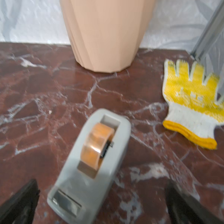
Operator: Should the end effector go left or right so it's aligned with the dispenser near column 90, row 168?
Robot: Left.
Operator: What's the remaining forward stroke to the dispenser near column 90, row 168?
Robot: ~0.032 meters.
